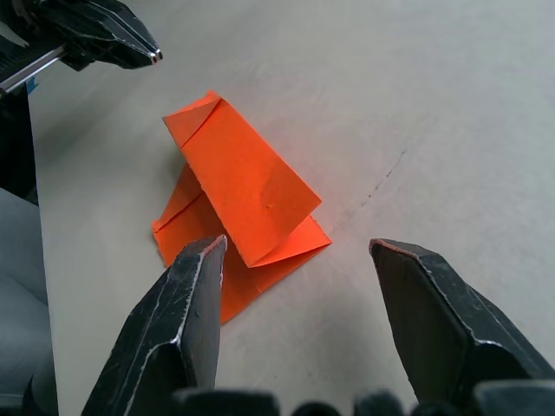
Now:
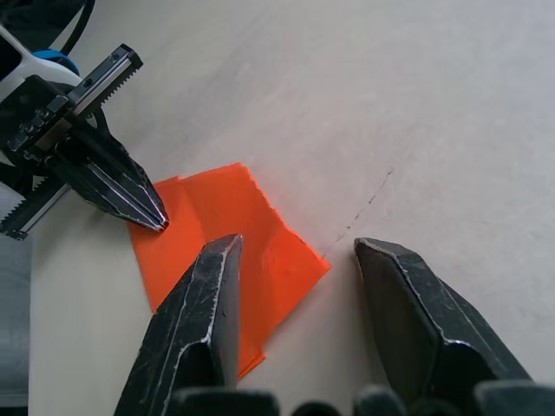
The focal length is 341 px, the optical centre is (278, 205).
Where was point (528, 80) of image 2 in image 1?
[530, 70]
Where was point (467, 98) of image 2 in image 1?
[482, 84]
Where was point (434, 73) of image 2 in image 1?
[452, 65]
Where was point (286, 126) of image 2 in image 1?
[320, 108]
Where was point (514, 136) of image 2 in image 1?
[522, 112]
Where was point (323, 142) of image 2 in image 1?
[357, 119]
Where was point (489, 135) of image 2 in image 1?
[501, 111]
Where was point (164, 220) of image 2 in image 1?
moved
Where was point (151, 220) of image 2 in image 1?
moved
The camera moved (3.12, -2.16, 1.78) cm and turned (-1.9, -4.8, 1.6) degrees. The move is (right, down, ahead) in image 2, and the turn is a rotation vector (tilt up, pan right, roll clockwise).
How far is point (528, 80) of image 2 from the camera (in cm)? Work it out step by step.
In image 1: (530, 70)
Lens distortion: small
Corrected for the turn = (530, 70) rotated by (1.9, 4.8, -1.6) degrees = (577, 39)
Disparity in x = 577 - 528 = 49 px
Pixels from centre = 577 - 278 = 299 px
Depth = (focal length * move right - pixels from centre * move ahead) / disparity = (341 * 3.12 - 299 * 1.78) / 49 = (1063.92 - 532.22) / 49 = 531.7 / 49 = 10.9 cm
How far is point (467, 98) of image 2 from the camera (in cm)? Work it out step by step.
In image 1: (482, 84)
Lens distortion: small
Corrected for the turn = (482, 84) rotated by (1.9, 4.8, -1.6) degrees = (522, 57)
Disparity in x = 522 - 467 = 55 px
Pixels from centre = 522 - 278 = 244 px
Depth = (focal length * move right - pixels from centre * move ahead) / disparity = (341 * 3.12 - 244 * 1.78) / 55 = (1063.92 - 434.32) / 55 = 629.6 / 55 = 11.4 cm
